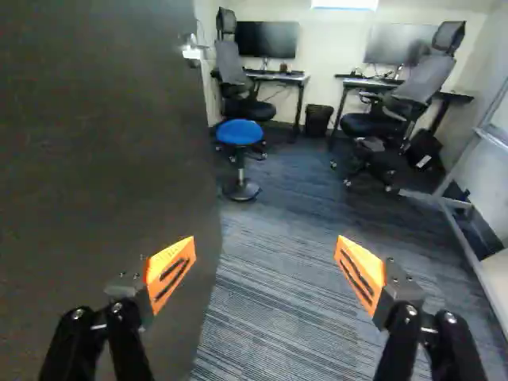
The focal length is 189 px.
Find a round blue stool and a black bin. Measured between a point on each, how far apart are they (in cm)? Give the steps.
Round blue stool: pixel (240, 133), depth ≈ 124.1 cm
Black bin: pixel (318, 119), depth ≈ 254.0 cm
Difference in the image plane ≈ 111.6 cm
Depth difference = 254.0 − 124.1 = 129.9 cm
Distance = √(difference in the image plane² + depth difference²) = √(111.6² + 129.9²) = 171.3 cm
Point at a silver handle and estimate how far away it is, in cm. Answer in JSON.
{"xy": [194, 52], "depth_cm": 53.0}
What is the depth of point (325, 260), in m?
1.138
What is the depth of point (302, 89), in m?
2.421
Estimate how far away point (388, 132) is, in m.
1.445
